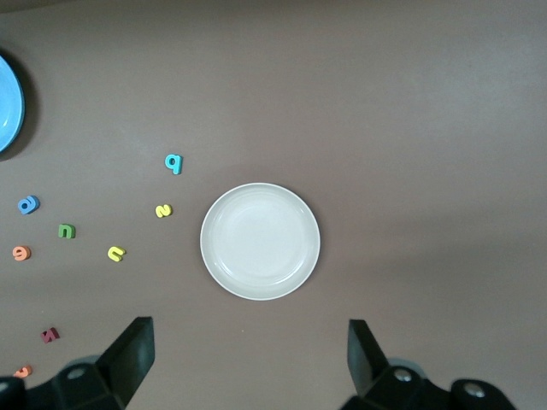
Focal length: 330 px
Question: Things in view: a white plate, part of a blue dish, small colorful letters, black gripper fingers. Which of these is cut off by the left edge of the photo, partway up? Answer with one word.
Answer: Dish

Question: Between the green letter located at (67, 230) and the brown table located at (410, 103), how far is it? Give it in cm.
Answer: About 62.5 centimeters.

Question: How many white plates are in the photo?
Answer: There is one white plate.

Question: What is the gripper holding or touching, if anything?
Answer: Nothing, it looks empty

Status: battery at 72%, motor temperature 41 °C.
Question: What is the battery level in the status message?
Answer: 72%

Question: What's the 3D distance the orange letter located at (21, 252) to the blue-purple letter located at (28, 203)? Give it in cm.
Answer: About 9.0 centimeters.

